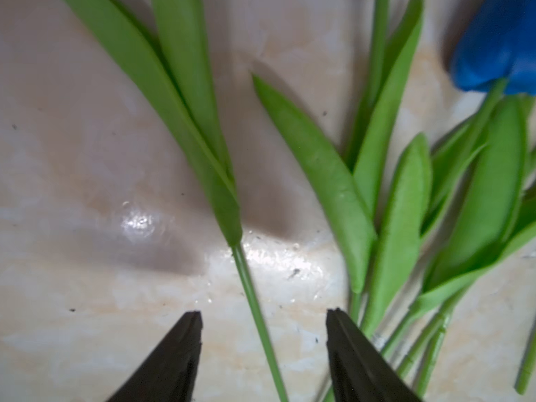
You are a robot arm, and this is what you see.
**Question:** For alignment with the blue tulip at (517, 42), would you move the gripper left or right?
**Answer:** right

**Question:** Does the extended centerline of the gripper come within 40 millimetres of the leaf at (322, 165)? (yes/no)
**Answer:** no

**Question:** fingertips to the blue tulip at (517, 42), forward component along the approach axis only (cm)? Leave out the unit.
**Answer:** 3.4

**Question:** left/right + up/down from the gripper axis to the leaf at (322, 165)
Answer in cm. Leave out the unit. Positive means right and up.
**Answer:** [2.5, 5.2]

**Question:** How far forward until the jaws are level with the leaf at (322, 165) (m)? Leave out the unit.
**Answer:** 0.031

